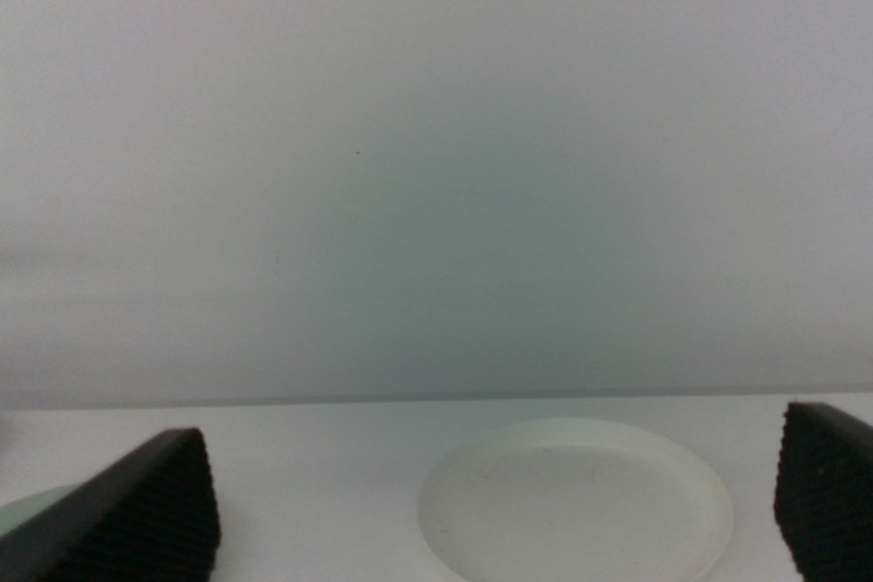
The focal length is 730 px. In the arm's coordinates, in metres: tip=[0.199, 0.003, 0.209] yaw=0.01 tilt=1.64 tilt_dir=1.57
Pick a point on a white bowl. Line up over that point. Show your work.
White bowl: at (577, 501)
Where the gripper would land: below the image
Gap right in the image ≈ 0.055 m
Gap up in the image ≈ 0.319 m
Image right, in the arm's axes = (cos(yaw), sin(yaw)) = (cos(0.01), sin(0.01)) = (1.000, 0.010)
Image up, in the arm's axes = (-sin(yaw), cos(yaw)) = (-0.010, 1.000)
Move = gap right × image right + gap up × image up = 0.055 × (1.000, 0.010) + 0.319 × (-0.010, 1.000) = (0.052, 0.320) m
New position = tip + move = (0.199, 0.003) + (0.052, 0.320) = (0.251, 0.323) m
Distance to move = √(0.052² + 0.320²) = 0.324 m
Lined up already (within 0.02 m)? 0.324 ≥ 0.02, so no
